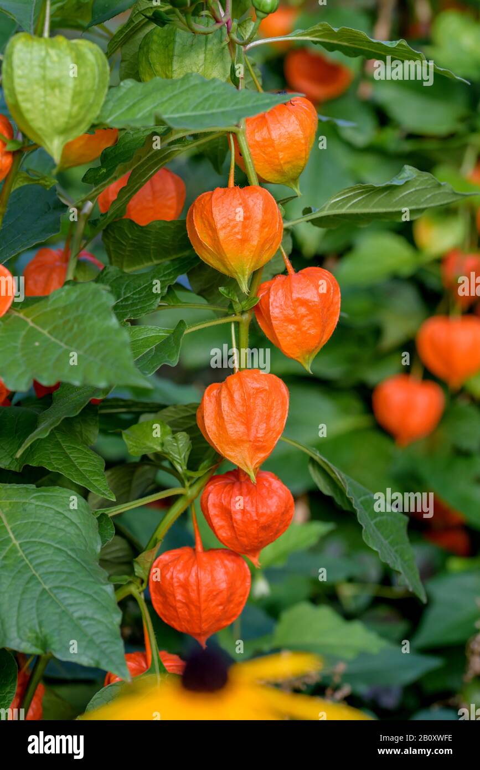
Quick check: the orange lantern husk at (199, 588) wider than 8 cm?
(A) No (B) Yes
(A)
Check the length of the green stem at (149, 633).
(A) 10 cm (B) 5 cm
(B)
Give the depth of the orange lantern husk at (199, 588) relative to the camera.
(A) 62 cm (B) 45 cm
(A)
